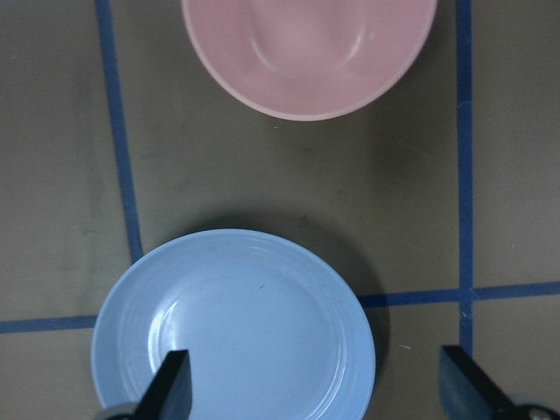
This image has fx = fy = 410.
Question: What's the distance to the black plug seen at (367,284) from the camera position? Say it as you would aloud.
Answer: Not found

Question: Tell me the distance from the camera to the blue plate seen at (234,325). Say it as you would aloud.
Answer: Twelve inches

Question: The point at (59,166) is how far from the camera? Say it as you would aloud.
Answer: Eleven inches

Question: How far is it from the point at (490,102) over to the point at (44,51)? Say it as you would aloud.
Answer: Twelve inches

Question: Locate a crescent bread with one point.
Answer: No crescent bread visible

